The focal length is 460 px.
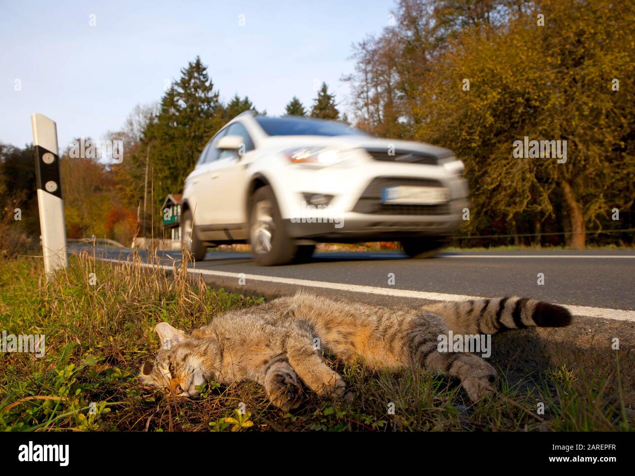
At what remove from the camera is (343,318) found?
2877 millimetres

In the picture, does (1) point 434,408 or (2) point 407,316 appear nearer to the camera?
(1) point 434,408

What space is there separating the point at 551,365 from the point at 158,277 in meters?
3.29

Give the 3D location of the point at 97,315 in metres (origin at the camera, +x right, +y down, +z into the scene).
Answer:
(-1.65, 0.58, 3.41)

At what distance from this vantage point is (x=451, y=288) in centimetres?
410

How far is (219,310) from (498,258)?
534 centimetres

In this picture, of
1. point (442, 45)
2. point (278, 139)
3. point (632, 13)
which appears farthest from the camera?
point (442, 45)

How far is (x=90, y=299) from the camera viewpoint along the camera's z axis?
12.8 ft

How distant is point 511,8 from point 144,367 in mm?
25439

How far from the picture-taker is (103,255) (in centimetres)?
521

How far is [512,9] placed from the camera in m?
22.2

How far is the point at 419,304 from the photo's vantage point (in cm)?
335

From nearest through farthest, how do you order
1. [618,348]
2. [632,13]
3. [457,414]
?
[457,414]
[618,348]
[632,13]

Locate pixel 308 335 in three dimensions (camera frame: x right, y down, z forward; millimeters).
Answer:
(-52, 538, 2504)

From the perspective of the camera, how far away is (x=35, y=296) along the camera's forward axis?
175 inches

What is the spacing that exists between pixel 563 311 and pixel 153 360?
2.31m

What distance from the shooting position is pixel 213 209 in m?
8.09

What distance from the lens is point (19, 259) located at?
28.7 ft

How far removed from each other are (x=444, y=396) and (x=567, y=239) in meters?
21.3

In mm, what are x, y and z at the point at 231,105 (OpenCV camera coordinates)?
(-10834, -16693, 57307)

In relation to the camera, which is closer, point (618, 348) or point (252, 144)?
point (618, 348)

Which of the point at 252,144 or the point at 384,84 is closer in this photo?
the point at 252,144
